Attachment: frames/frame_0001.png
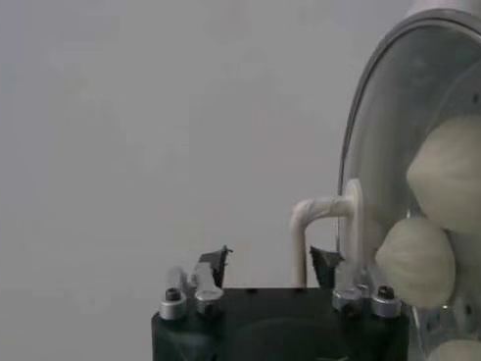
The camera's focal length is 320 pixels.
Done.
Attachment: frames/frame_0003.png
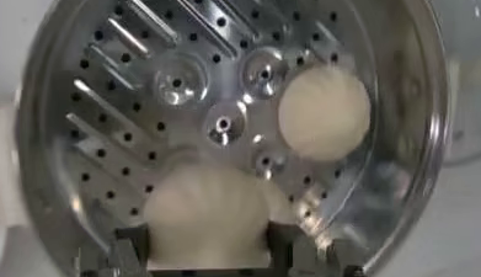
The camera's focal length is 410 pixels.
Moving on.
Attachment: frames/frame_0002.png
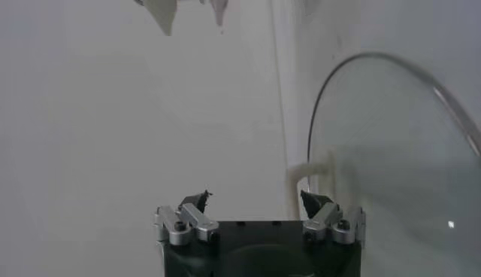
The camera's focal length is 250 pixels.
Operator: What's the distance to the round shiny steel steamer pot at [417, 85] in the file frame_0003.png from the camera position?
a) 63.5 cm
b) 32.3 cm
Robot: b) 32.3 cm
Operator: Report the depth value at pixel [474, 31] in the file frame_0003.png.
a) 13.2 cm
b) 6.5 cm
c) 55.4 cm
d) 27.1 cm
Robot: c) 55.4 cm
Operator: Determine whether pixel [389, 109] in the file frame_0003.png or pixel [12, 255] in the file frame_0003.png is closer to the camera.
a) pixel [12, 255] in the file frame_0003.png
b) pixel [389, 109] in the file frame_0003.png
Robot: b) pixel [389, 109] in the file frame_0003.png
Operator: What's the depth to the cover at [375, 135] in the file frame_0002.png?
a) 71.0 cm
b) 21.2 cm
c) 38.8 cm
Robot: b) 21.2 cm
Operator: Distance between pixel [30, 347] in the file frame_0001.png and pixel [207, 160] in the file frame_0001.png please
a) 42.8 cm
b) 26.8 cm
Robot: a) 42.8 cm
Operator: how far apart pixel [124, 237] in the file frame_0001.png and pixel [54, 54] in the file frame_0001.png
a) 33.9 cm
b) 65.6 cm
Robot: a) 33.9 cm
